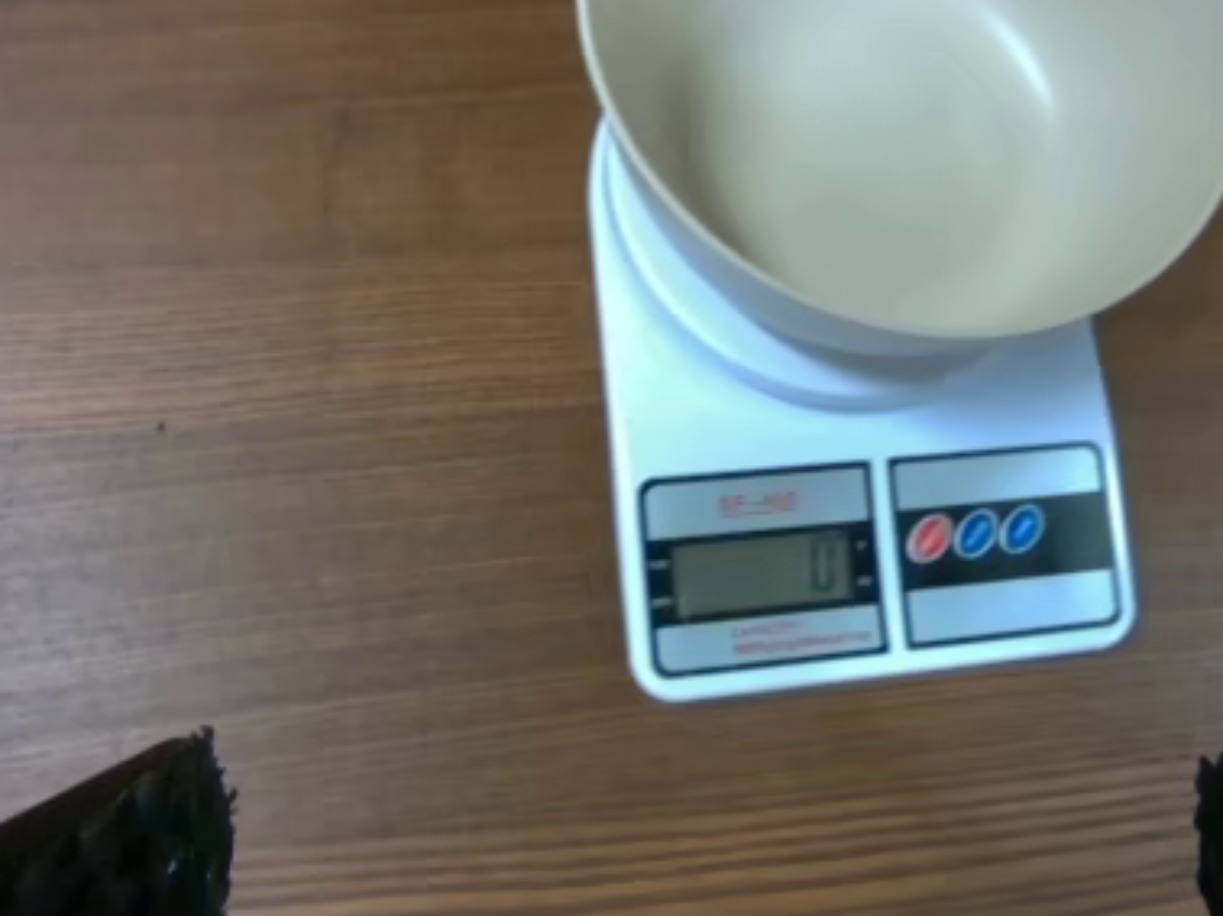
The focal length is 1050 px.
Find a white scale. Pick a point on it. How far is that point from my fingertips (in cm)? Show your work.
Where the fingertips would meet: pixel (729, 804), depth ~ 9.5 cm
White scale: pixel (871, 506), depth ~ 30.6 cm
Ahead = object depth - fingertip depth = 30.6 - 9.5 = 21.1 cm
Right of the fingertips ~ 3.9 cm
Down from the fingertips ~ -1.2 cm
Distance = sqrt(ahead**2 + right**2 + down**2) = sqrt(21.1**2 + 3.9**2 + (-1.2)**2) = 21.5 cm
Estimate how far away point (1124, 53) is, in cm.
29.0
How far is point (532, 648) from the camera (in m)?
0.303
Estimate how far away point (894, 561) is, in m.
0.305
